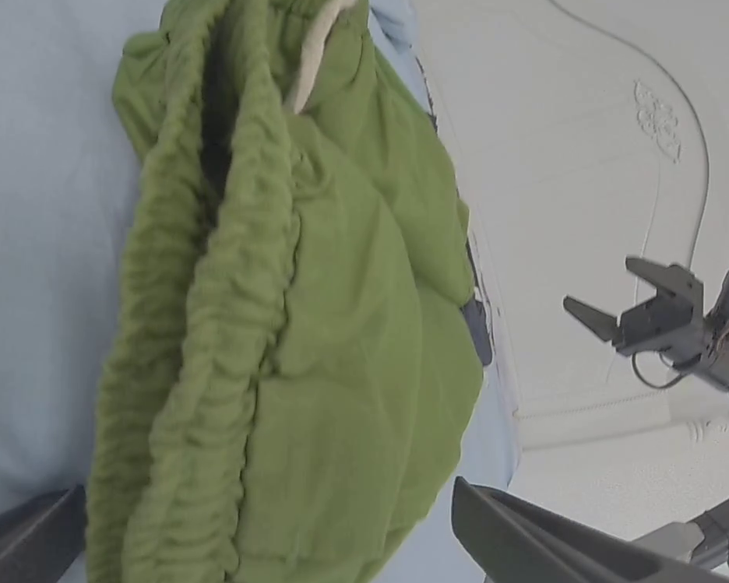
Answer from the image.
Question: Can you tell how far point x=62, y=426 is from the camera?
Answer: The depth is 6.9 cm.

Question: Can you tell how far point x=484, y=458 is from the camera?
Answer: The depth is 54.4 cm.

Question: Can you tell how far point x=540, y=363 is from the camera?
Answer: The depth is 92.7 cm.

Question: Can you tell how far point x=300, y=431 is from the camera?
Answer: The depth is 9.8 cm.

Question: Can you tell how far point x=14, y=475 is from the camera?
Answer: The depth is 5.6 cm.

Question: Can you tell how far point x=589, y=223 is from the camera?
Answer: The depth is 91.9 cm.

